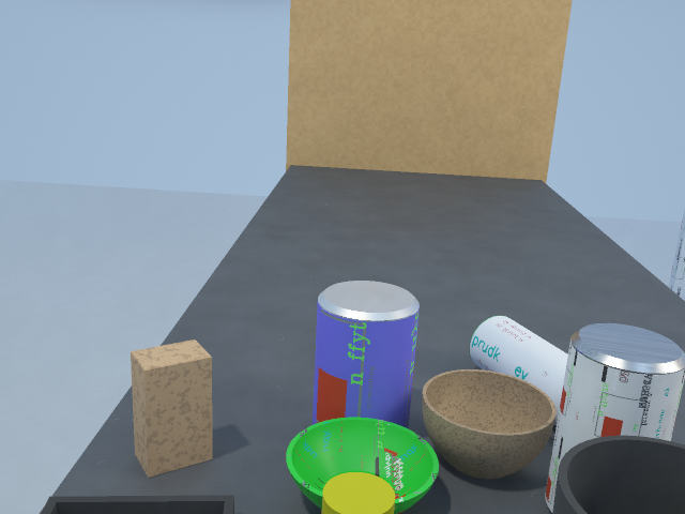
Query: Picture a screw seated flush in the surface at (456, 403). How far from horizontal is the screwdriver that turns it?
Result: 22 degrees.
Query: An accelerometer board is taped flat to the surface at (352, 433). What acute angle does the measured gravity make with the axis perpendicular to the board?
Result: 60 degrees.
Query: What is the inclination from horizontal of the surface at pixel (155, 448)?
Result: 90 degrees.
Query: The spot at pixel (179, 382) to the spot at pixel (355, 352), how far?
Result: 12 cm.
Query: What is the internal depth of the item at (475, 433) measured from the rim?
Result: 4 cm.
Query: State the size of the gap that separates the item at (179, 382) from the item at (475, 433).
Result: 15 cm.
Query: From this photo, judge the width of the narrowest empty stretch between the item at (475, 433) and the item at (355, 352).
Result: 1 cm.
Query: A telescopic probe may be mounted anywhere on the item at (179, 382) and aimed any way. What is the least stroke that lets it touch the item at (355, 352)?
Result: 8 cm.
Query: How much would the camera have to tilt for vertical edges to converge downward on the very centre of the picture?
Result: 73 degrees.
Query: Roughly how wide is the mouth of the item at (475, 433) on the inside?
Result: 9 cm.
